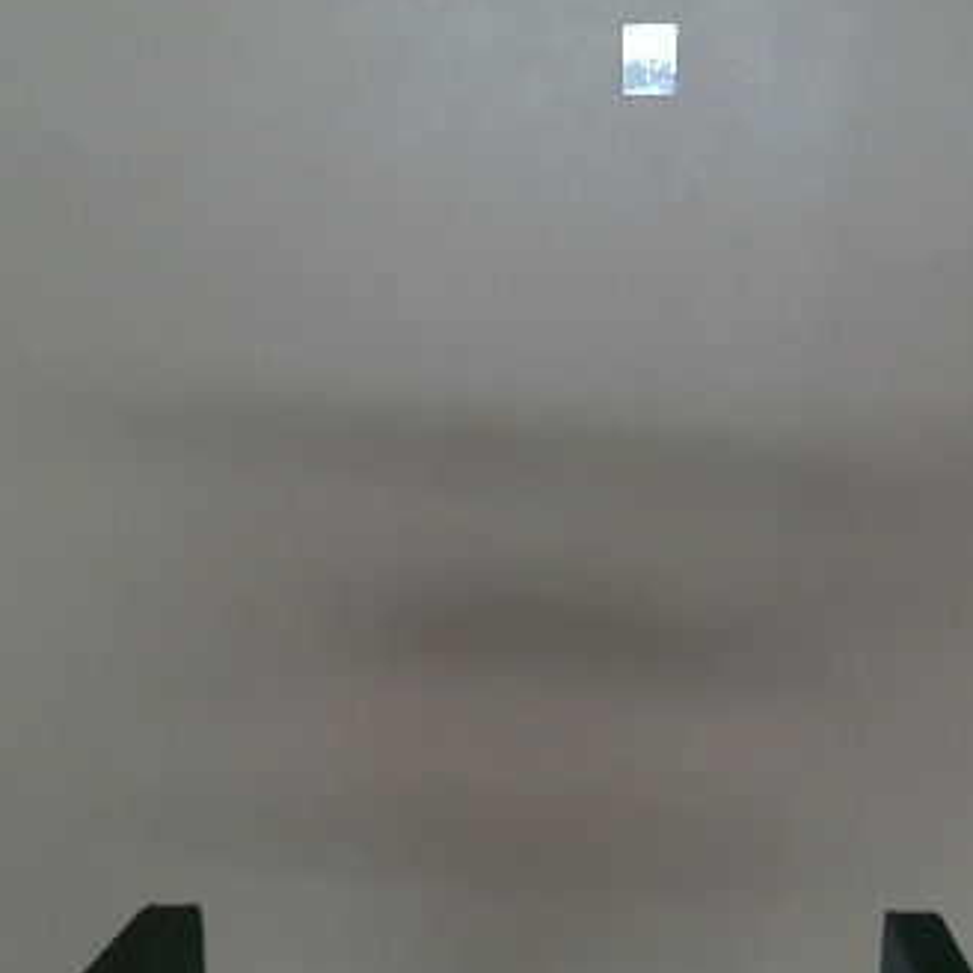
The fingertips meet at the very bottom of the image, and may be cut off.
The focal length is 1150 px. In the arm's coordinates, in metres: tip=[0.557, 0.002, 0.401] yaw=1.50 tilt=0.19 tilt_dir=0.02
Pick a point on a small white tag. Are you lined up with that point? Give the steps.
Small white tag: at (651, 60)
Going straight down, the gripper lands at: (582, 392)
Error right in the picture ≈ 0.035 m
Error up in the picture ≈ 0.151 m
Picture right, in the arm's axes = (cos(yaw), sin(yaw)) = (cos(1.50), sin(1.50)) = (0.071, 0.997)
Picture up, in the arm's axes = (-sin(yaw), cos(yaw)) = (-0.997, 0.071)
Move = error right × picture right + error up × picture up = 0.035 × (0.071, 0.997) + 0.151 × (-0.997, 0.071) = (-0.148, 0.046) m
New position = tip + move = (0.557, 0.002) + (-0.148, 0.046) = (0.409, 0.048) m
Length of the move = √((-0.148)² + 0.046²) = 0.155 m
Lined up (within 0.02 m)? 0.155 ≥ 0.02, so no
